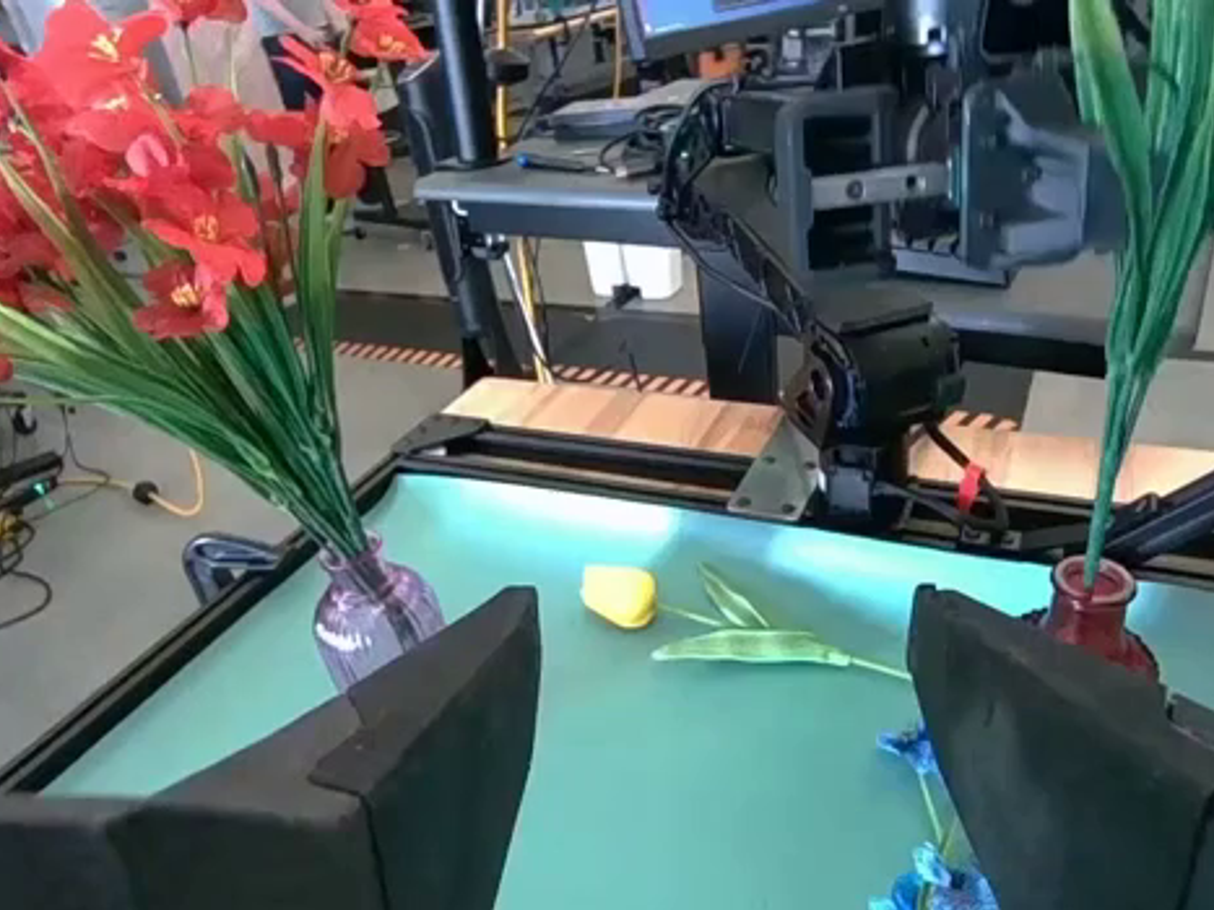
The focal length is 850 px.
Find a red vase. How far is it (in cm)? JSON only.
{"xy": [1082, 622], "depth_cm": 31.9}
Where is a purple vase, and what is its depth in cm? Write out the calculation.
Position in the image: (378, 614)
Edges: (315, 633), (412, 572)
Size in pixels = sqrt((412 - 315)^2 + (633 - 572)^2) = 115 px
Real size: about 5.2 cm
Distance from the camera = focal length * real size / size in pixels = 850 * 5.2 / 115 = 38.4 cm
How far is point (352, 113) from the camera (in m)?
0.272
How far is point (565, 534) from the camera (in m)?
0.570
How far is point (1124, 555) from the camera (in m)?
0.459
